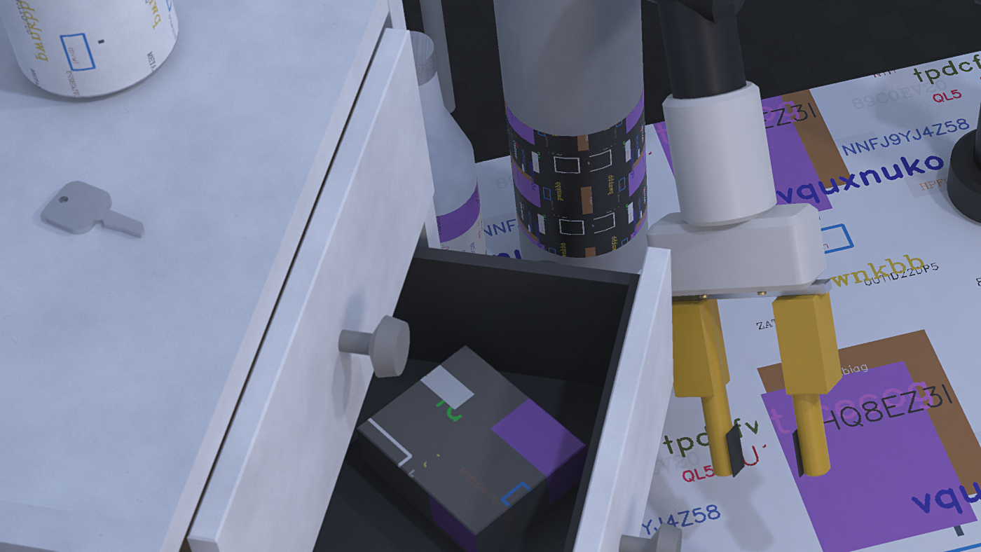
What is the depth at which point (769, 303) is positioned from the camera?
1.305 m

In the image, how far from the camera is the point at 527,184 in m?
1.260

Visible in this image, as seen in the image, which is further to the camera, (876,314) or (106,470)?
(876,314)

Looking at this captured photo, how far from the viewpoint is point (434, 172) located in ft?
3.942

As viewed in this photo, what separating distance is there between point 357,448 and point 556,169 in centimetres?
25.5

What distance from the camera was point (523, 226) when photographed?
4.283 feet

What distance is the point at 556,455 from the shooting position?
3.333ft

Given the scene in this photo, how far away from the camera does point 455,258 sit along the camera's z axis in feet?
3.378

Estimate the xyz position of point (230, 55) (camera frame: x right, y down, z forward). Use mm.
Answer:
(-117, -99, 887)

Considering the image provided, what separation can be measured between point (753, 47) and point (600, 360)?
1.812 metres

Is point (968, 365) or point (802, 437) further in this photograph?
point (968, 365)

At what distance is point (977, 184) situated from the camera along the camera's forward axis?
1.311m

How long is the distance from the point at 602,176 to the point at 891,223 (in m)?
0.231

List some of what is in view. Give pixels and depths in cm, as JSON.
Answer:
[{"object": "box", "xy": [473, 453], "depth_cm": 102.1}]

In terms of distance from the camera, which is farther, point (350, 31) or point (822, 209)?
point (822, 209)

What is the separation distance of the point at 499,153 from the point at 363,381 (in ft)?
5.948

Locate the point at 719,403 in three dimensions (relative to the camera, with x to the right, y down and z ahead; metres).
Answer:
(0.129, 0.072, 1.105)

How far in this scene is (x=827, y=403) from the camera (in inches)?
49.19
